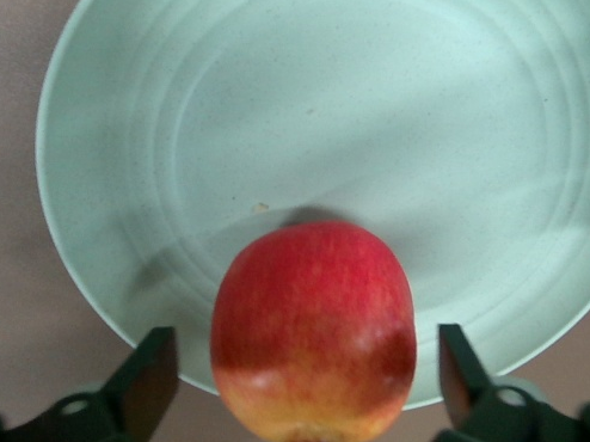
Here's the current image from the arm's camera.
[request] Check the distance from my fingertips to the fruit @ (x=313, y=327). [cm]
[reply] Roughly 2.2 cm.
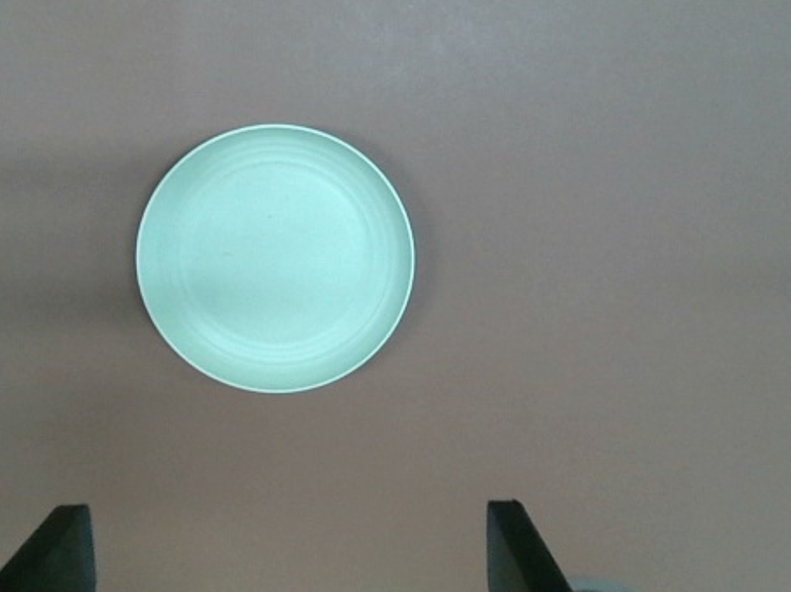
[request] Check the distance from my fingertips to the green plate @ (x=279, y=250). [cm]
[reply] Roughly 40.4 cm.
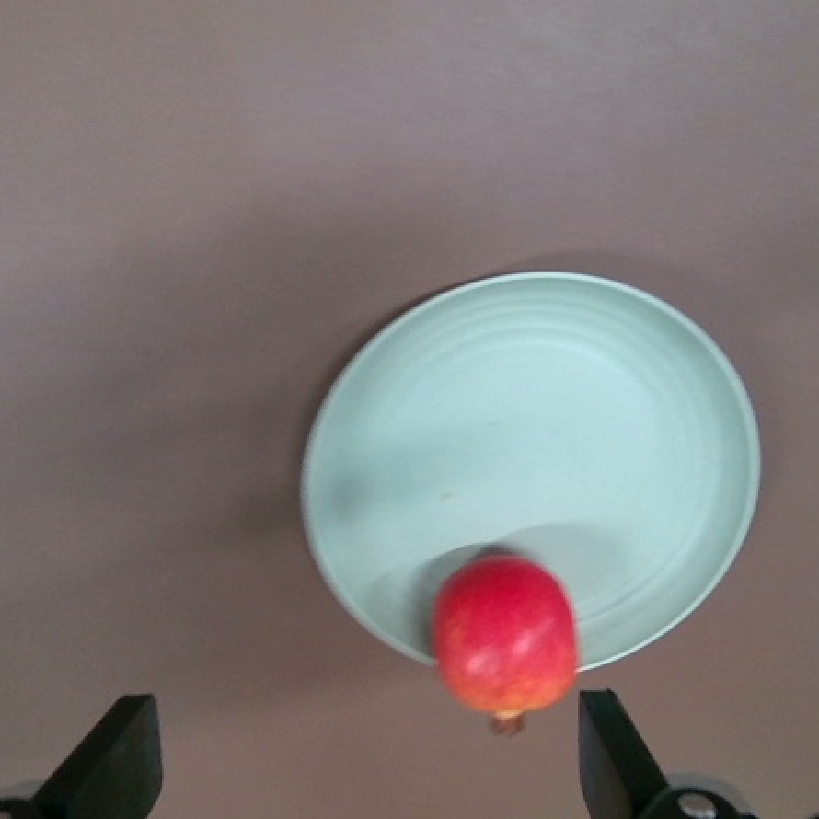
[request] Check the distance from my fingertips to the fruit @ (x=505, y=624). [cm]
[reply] Roughly 19.5 cm.
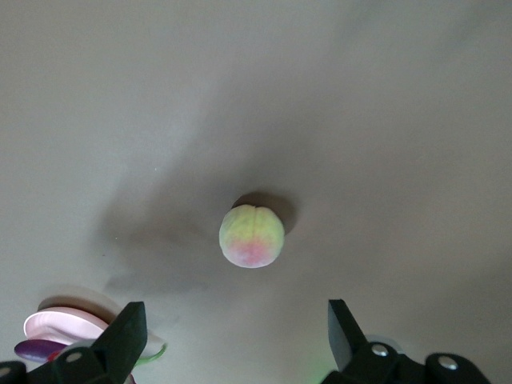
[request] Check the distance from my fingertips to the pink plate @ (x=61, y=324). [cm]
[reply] Roughly 43.1 cm.
